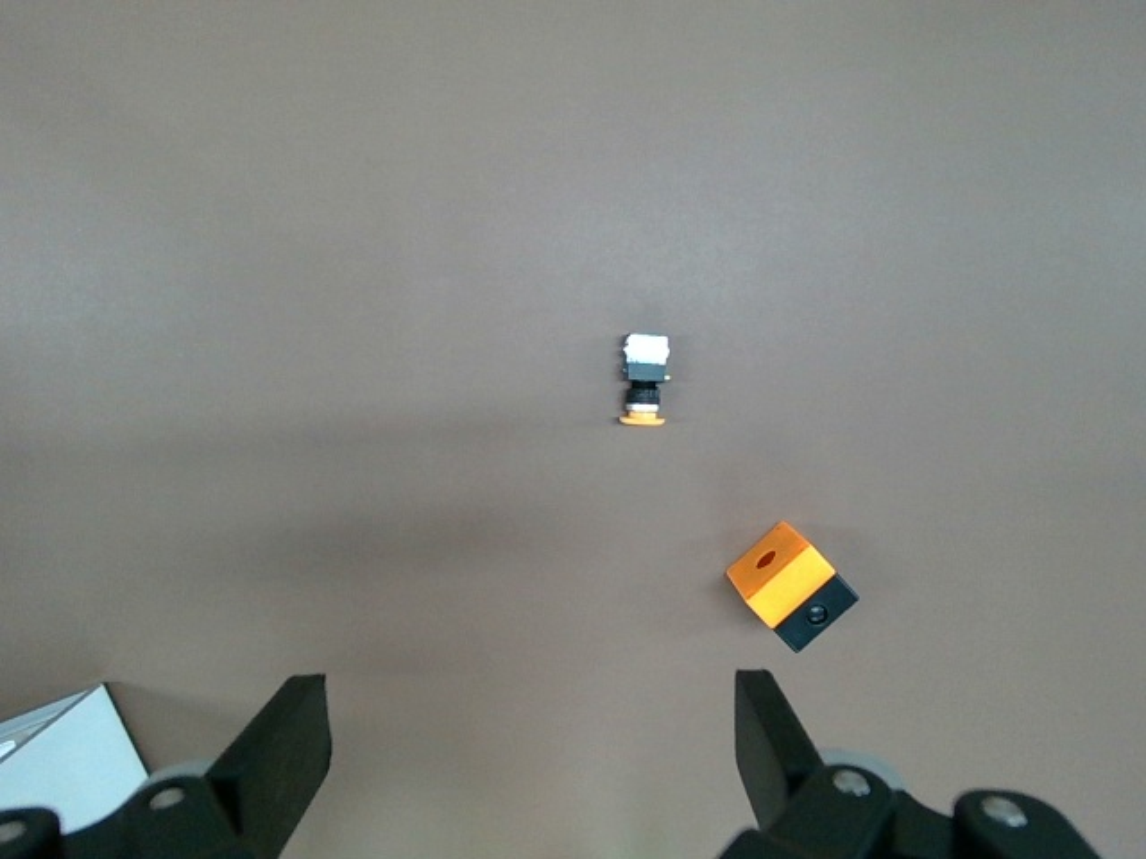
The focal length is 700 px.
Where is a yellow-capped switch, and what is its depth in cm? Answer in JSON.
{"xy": [785, 580], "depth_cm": 56.2}
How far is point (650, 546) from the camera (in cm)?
63.2
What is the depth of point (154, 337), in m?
0.595
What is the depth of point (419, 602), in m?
0.636
